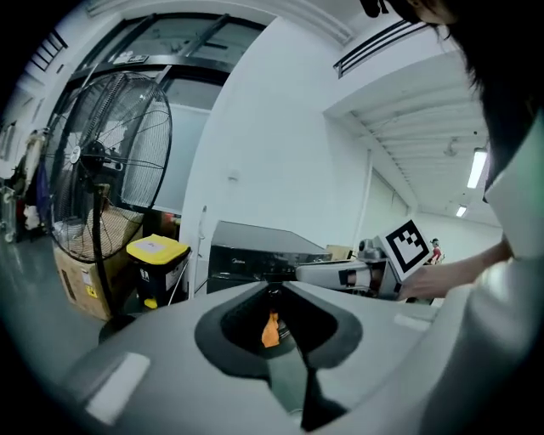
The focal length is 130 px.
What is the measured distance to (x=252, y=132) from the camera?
3.390ft

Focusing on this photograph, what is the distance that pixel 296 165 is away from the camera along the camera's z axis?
1247 mm

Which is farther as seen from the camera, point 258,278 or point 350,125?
point 350,125

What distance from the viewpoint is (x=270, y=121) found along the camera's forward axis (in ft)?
3.505

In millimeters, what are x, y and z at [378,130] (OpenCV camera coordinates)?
(1584, -1363, 1377)

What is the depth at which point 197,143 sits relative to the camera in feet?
3.709

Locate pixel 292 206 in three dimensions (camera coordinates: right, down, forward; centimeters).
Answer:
(19.3, -13.5, 131.5)

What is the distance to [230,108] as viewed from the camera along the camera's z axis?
0.912 metres

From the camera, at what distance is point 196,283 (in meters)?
0.881

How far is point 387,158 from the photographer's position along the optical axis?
5.810 ft

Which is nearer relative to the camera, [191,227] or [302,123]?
[191,227]

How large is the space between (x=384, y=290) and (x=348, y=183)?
1.817 metres

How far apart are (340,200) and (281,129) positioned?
1128mm

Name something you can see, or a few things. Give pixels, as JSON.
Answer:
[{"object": "tall black pedestal fan", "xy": [94, 155]}]

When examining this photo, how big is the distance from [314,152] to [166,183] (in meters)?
1.659

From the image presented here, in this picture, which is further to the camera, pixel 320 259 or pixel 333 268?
pixel 320 259

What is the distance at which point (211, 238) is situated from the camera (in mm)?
1070

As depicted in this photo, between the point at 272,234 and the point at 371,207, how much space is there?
233.4 cm
